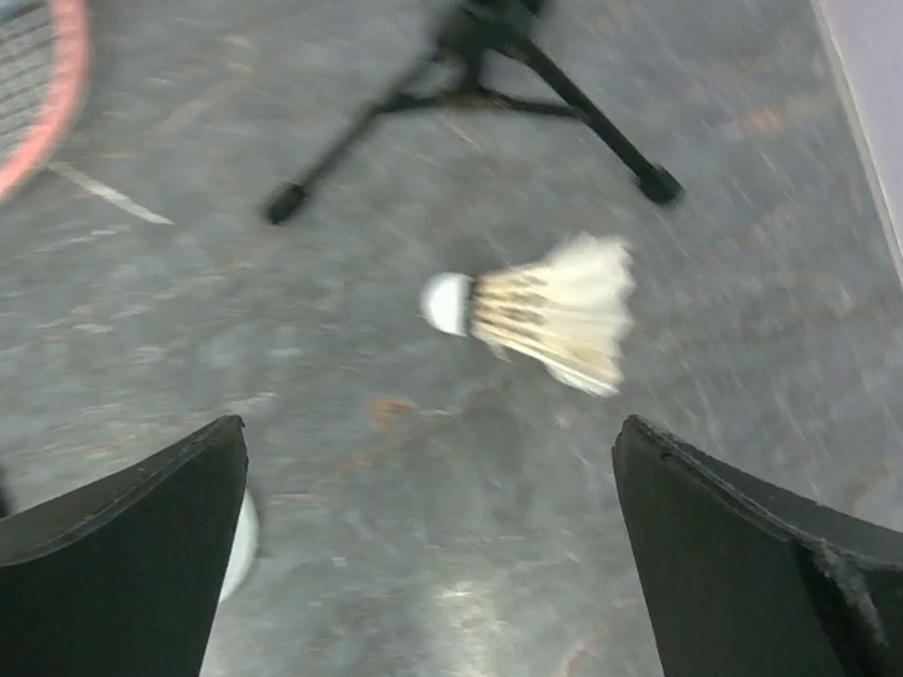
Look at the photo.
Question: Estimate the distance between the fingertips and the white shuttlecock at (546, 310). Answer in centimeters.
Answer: Approximately 11.7 centimeters.

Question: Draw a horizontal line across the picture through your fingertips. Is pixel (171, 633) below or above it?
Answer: Below.

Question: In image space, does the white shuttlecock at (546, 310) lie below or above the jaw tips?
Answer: Above.

